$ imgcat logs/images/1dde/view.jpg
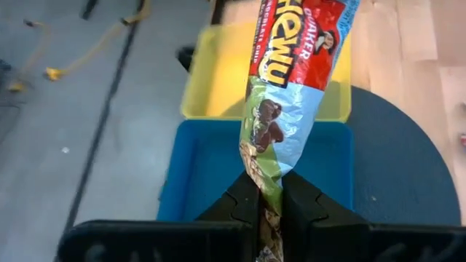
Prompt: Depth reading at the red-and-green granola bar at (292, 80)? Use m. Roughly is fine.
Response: 0.07

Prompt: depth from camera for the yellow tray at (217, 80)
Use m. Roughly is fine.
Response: 0.47

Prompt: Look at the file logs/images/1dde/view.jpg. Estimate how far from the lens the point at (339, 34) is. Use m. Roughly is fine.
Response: 0.07

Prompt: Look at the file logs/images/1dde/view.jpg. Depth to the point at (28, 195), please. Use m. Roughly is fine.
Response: 1.64

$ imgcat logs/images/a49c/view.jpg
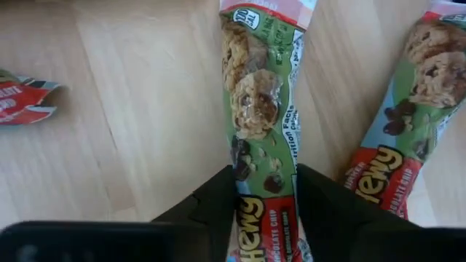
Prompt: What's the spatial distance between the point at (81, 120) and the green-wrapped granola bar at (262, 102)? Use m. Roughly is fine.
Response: 0.08

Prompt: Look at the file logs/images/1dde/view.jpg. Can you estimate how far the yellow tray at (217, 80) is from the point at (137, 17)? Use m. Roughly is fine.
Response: 1.90

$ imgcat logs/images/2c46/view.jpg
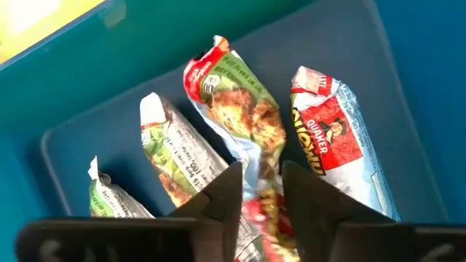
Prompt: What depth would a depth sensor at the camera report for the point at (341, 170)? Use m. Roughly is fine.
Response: 0.10

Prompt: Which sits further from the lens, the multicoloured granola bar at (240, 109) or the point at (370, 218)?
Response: multicoloured granola bar at (240, 109)

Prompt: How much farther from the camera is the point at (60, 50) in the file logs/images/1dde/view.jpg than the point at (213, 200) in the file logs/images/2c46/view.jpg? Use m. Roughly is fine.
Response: 2.07

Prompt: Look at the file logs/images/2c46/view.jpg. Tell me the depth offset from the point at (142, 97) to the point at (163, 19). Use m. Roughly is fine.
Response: -0.06

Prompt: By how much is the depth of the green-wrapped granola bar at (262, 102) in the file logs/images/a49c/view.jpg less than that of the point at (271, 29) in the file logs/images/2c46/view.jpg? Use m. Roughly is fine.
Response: 0.05

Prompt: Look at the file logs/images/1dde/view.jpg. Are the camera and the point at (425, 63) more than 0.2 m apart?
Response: yes

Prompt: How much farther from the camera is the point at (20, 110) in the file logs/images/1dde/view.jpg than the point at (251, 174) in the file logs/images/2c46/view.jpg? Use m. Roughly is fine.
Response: 1.88

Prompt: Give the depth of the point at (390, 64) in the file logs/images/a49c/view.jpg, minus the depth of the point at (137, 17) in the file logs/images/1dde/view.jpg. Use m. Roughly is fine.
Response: -1.85

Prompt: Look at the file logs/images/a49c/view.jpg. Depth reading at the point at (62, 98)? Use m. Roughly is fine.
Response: 0.10

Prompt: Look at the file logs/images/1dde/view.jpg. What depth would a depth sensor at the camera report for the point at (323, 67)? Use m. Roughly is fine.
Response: 0.07

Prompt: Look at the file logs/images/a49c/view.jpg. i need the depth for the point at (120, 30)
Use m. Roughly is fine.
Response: 0.10

